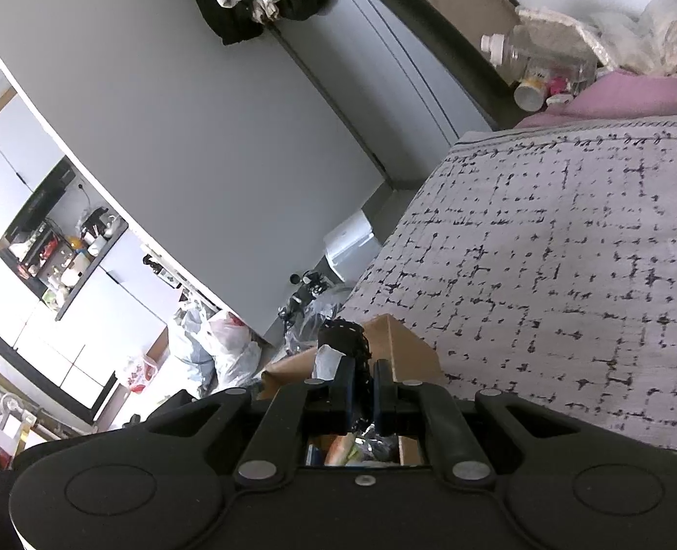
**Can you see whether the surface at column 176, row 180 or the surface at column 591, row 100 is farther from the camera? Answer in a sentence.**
In this photo, of the surface at column 176, row 180 and the surface at column 591, row 100, the more distant one is the surface at column 176, row 180.

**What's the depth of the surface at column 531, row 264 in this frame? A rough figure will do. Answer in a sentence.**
Measured from the camera, the surface at column 531, row 264 is 34 centimeters away.

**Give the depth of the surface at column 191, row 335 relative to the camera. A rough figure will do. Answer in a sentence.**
The range from the camera to the surface at column 191, row 335 is 145 centimeters.

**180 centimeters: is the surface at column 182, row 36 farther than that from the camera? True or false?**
False.

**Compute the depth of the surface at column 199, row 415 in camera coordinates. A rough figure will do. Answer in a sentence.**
From the viewpoint of this photo, the surface at column 199, row 415 is 8 centimeters away.

